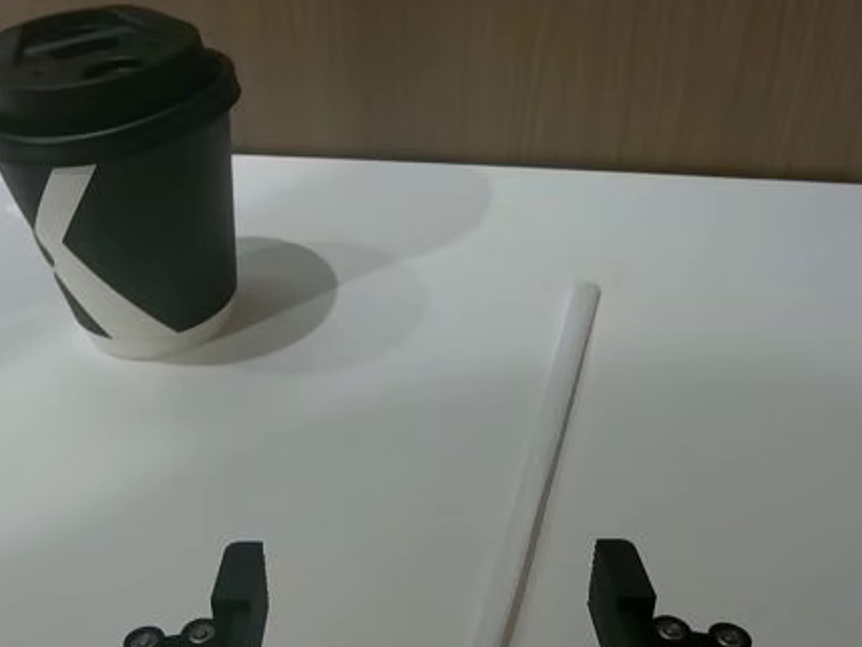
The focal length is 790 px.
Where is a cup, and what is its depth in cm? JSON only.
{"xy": [97, 107], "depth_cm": 23.5}
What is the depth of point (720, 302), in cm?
32.2
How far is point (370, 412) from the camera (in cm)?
28.1
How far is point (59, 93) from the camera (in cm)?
23.3
